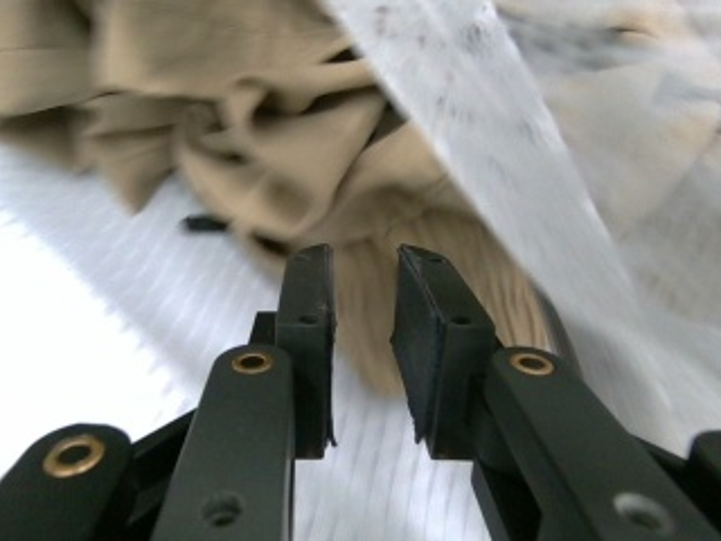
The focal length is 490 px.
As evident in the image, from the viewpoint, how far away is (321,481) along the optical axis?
132 mm

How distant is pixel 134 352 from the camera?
5.21 inches

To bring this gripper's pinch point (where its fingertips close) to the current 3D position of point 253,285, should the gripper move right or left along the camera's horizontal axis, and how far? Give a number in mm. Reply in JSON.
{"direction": "left", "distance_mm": 34}

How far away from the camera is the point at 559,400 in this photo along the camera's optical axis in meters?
0.067

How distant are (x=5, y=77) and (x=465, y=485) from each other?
179mm

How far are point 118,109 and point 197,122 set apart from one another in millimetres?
25

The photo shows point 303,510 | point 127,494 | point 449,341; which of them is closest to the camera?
point 127,494

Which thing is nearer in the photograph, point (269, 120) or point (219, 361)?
point (219, 361)

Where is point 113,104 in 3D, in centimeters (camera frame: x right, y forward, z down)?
(-7.6, 14.4, -5.1)

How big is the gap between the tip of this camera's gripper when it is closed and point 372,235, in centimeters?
5.2

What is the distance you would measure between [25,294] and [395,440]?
0.375 feet

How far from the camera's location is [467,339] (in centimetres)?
8.1

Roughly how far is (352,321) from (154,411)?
0.062 metres

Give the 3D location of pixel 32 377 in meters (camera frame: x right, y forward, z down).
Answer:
(-0.087, 0.121, 0.028)

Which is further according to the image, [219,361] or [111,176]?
[111,176]

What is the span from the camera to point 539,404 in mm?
66

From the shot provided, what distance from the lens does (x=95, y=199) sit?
0.153 metres

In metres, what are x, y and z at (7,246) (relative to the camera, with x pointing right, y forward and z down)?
(-0.105, 0.136, -0.007)

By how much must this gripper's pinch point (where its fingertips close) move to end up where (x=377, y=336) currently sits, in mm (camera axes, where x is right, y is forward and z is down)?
(5, 37, 12)

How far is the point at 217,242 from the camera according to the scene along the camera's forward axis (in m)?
0.158

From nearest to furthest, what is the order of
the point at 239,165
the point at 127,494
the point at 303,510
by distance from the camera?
the point at 127,494, the point at 303,510, the point at 239,165

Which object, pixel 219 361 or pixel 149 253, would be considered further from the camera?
pixel 149 253

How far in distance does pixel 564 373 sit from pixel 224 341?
3.87 inches

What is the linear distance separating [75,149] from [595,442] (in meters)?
0.168

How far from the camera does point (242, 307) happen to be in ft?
0.491

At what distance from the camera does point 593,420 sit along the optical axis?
6.4 cm

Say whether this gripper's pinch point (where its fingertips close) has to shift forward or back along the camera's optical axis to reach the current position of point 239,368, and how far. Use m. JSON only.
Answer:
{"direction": "back", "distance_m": 0.043}
